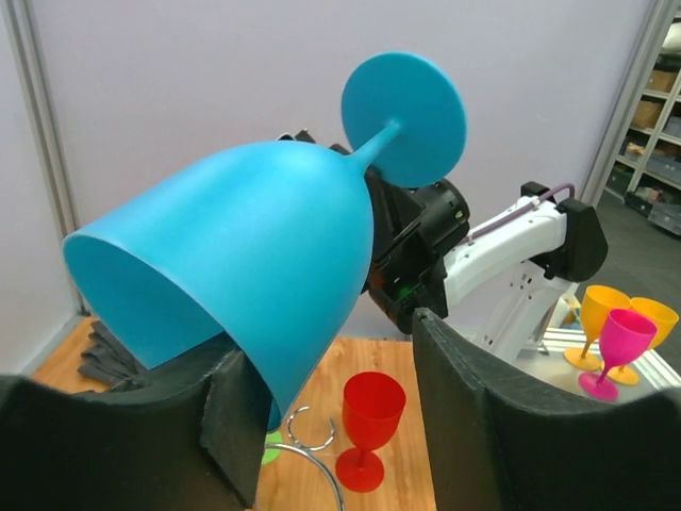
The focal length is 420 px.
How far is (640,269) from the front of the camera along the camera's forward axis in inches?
130.83

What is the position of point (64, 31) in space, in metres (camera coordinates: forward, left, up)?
(0.677, 0.466, 0.376)

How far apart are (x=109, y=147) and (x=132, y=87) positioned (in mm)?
124

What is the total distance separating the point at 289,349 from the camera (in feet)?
0.369

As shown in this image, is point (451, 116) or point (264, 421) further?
point (451, 116)

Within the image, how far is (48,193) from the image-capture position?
0.783 m

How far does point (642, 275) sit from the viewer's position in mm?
3246

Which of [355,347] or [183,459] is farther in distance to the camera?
[355,347]

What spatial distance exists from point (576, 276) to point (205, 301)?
0.543 meters

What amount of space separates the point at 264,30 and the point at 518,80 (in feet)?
1.458

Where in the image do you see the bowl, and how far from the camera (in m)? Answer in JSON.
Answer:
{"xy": [245, 277], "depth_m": 0.105}

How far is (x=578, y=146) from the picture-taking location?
780 mm

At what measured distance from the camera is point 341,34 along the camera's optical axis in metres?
0.686

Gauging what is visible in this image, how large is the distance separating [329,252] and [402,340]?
2.945 feet

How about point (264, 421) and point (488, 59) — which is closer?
point (264, 421)

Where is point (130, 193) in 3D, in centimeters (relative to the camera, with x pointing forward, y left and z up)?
(81.2, 42.6, 13.0)

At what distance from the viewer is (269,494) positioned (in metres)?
0.584

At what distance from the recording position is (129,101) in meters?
0.731
